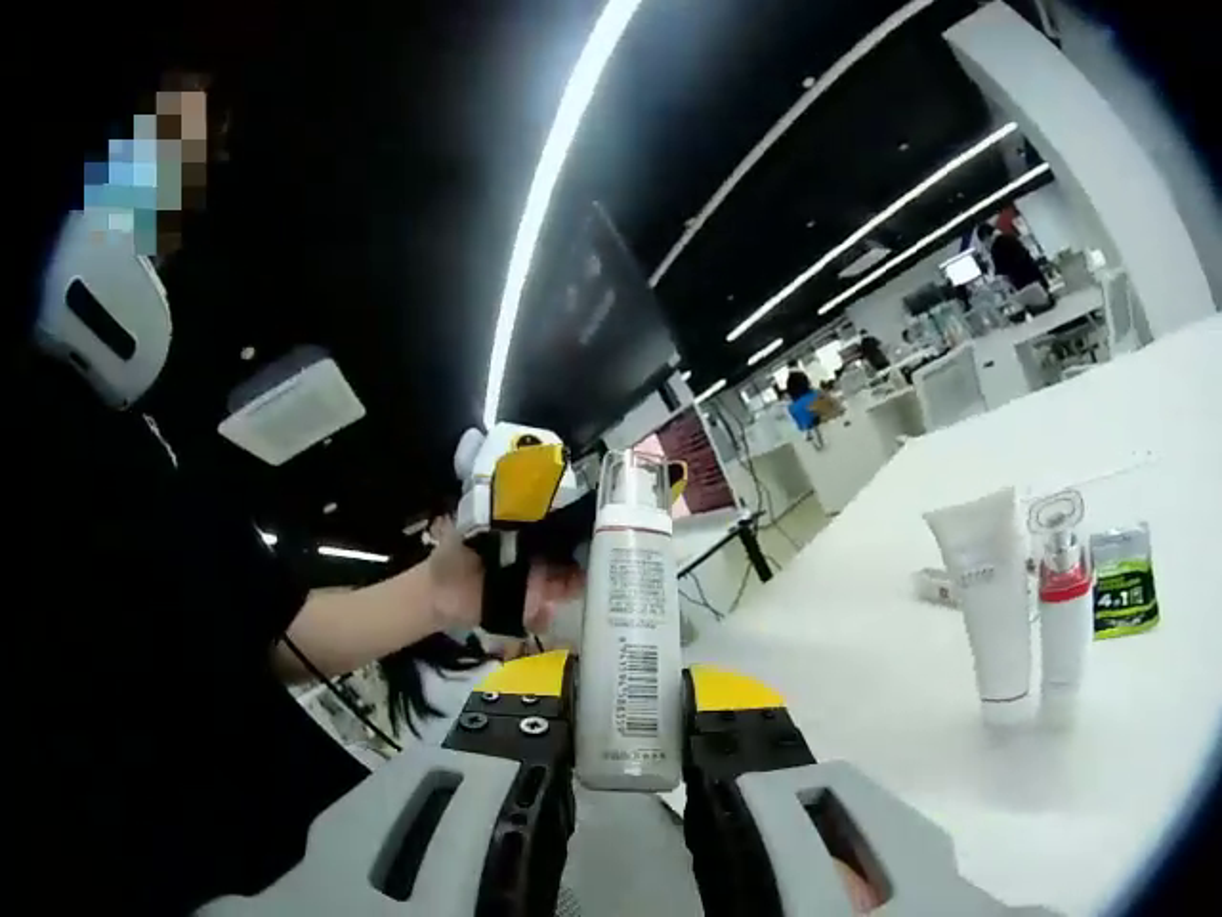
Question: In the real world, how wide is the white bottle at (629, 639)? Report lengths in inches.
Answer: About 1.1 in

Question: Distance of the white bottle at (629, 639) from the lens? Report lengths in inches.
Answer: About 4.1 in

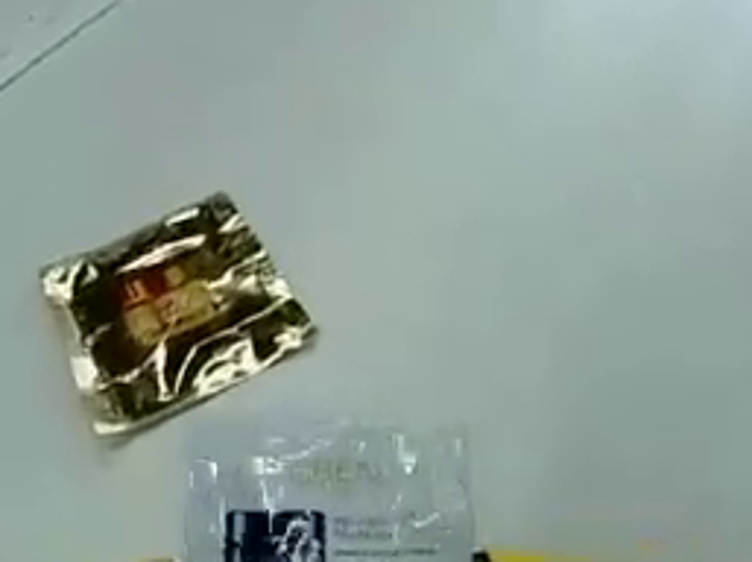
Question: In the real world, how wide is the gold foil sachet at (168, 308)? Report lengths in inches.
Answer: About 2.5 in

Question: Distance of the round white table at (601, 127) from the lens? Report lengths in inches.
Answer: About 8.6 in

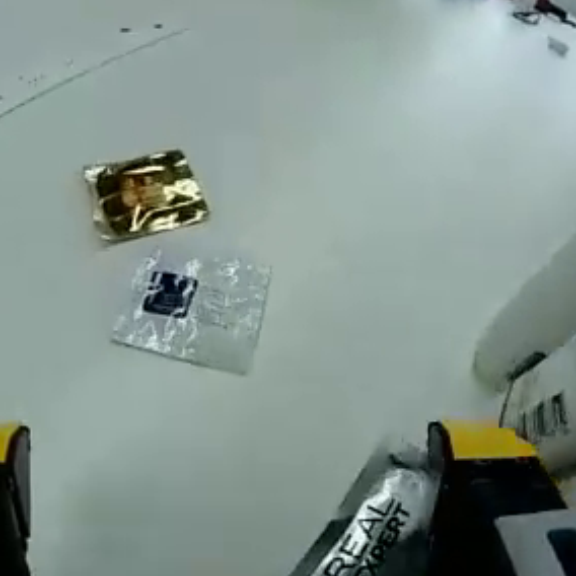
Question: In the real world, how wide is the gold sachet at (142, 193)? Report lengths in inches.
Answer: About 2.5 in

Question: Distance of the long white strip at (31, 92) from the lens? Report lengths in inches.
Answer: About 12.2 in

